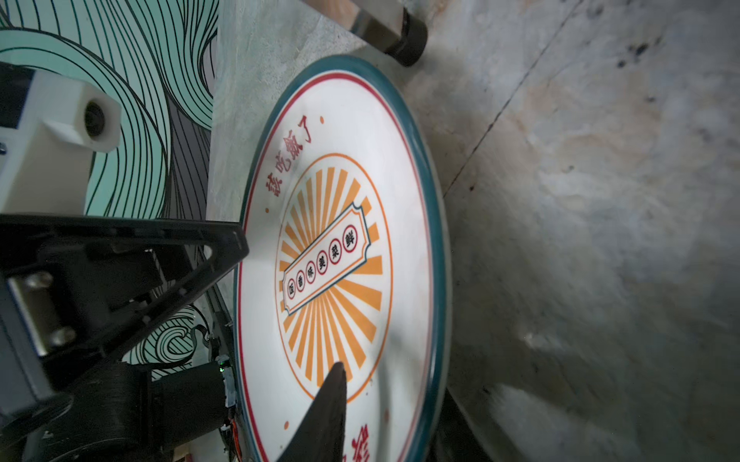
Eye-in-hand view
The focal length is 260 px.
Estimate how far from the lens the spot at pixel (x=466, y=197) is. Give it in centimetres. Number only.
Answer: 9.1
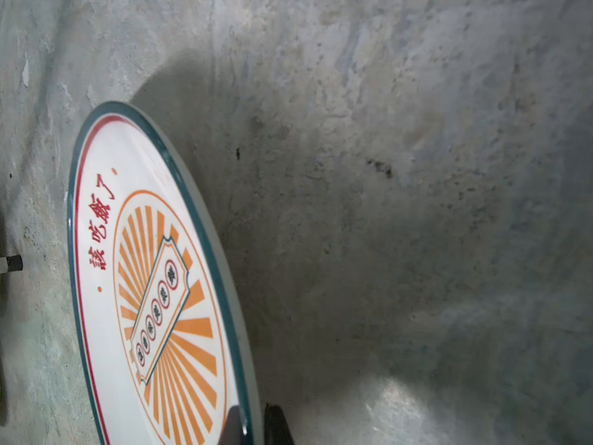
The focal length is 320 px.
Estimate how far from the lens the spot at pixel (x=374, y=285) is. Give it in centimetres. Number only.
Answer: 10.8
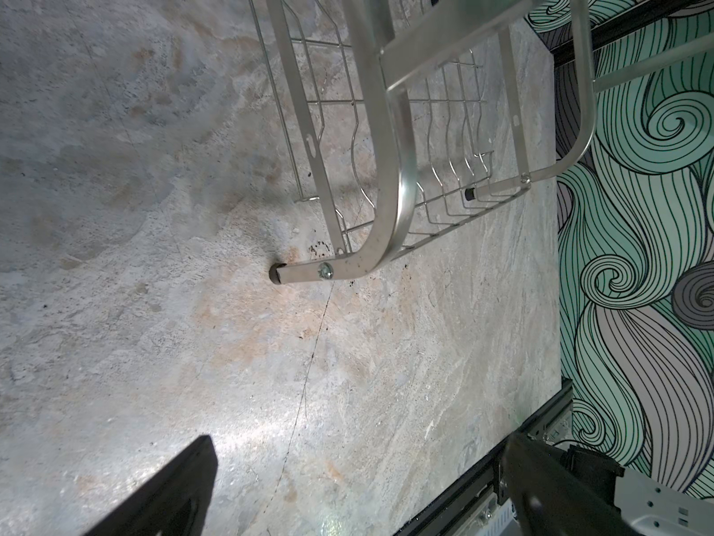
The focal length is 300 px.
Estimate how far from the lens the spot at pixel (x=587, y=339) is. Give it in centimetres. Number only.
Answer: 70.1
